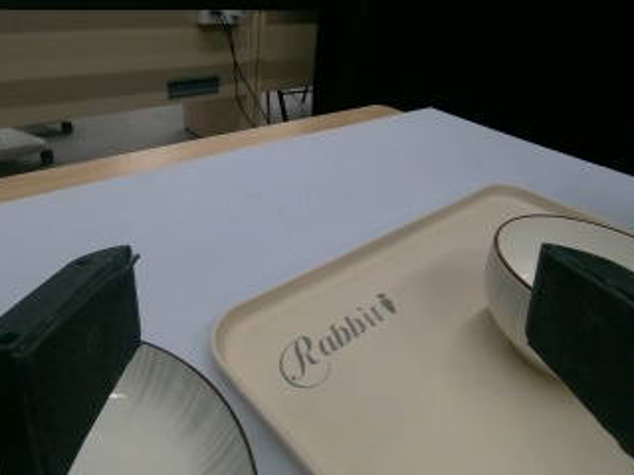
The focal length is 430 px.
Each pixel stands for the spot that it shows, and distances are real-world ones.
Quick check: how far is point (98,113) from point (34,74)?
Answer:
About 20 centimetres, straight-line.
Guess how far point (155,58) is from the lens.
Answer:
Its depth is about 134 centimetres.
What is the depth value of point (353,388)?
Answer:
The camera is 24 centimetres from point (353,388).
Which sits closer to the camera, point (34,74) or point (167,52), in this frame?
Answer:
It's point (34,74).
So is point (189,48) further from the camera than 200 centimetres, would you say? Write 1 for yes and 0 for no.
Answer:
0
Depth to point (351,46), please.
Answer:
Depth: 130 centimetres.
please estimate depth for point (98,113)
Answer:
The depth is 130 centimetres.
